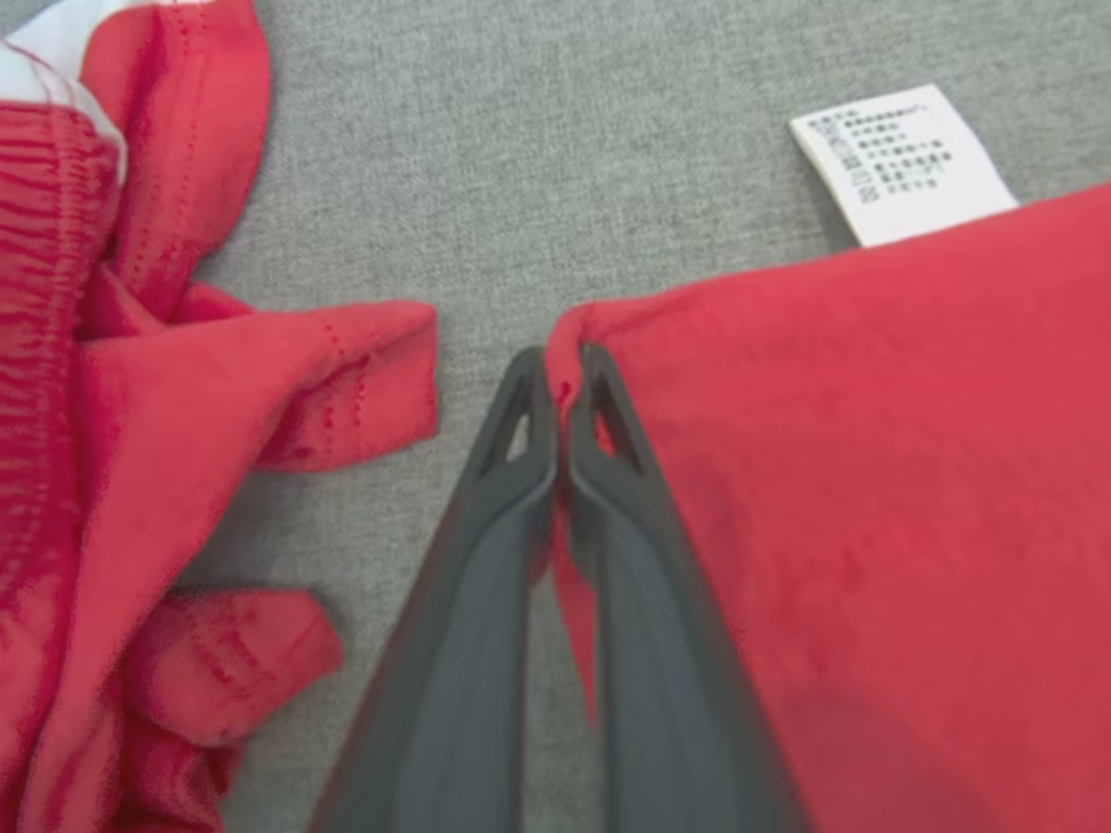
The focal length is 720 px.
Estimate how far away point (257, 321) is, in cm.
10.7
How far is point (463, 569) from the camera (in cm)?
7.0
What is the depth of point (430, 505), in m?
0.123
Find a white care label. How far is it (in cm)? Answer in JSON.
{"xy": [897, 161], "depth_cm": 11.8}
